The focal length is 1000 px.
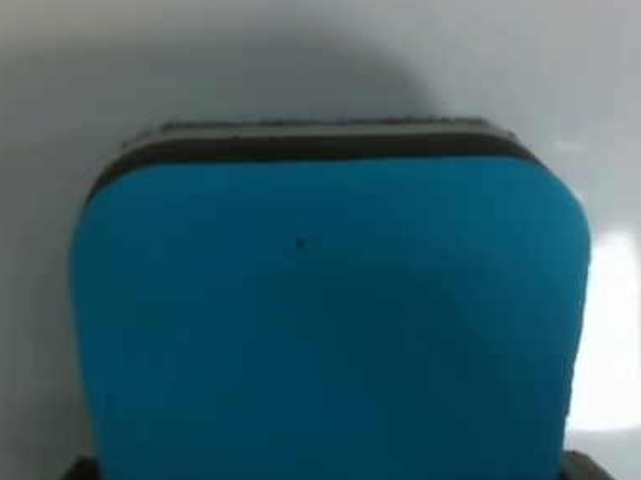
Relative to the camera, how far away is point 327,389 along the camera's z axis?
0.364ft

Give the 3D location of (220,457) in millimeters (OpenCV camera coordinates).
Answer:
(-11, 25, 113)

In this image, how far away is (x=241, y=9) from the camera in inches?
5.44

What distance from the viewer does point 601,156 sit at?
0.148 meters

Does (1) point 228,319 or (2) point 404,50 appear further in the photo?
(2) point 404,50

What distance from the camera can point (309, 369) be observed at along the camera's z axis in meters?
0.110

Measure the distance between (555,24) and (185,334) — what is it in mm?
71

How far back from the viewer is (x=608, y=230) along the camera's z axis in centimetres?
15.4

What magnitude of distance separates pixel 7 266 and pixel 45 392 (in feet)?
0.066

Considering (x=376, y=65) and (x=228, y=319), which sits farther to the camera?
(x=376, y=65)

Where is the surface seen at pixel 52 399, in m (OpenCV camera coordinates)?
(-0.040, 0.024, 0.148)

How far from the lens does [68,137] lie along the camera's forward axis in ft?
0.452

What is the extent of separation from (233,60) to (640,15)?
2.24 inches

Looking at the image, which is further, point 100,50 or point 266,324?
point 100,50

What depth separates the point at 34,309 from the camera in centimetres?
14.5

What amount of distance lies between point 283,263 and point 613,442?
0.079 metres

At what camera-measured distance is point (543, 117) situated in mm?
145

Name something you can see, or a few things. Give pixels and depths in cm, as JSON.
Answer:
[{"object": "eraser", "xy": [331, 432], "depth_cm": 11.3}]
